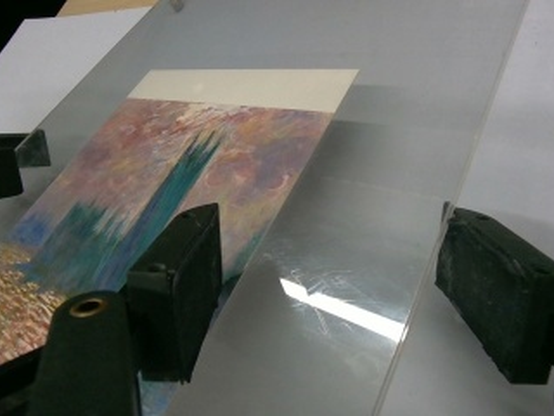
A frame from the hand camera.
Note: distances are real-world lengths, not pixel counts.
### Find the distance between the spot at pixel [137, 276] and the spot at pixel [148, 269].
0.2 cm.

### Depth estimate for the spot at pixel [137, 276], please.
6.7 cm.

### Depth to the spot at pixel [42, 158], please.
24.3 cm.

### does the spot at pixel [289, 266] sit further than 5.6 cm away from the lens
Yes.

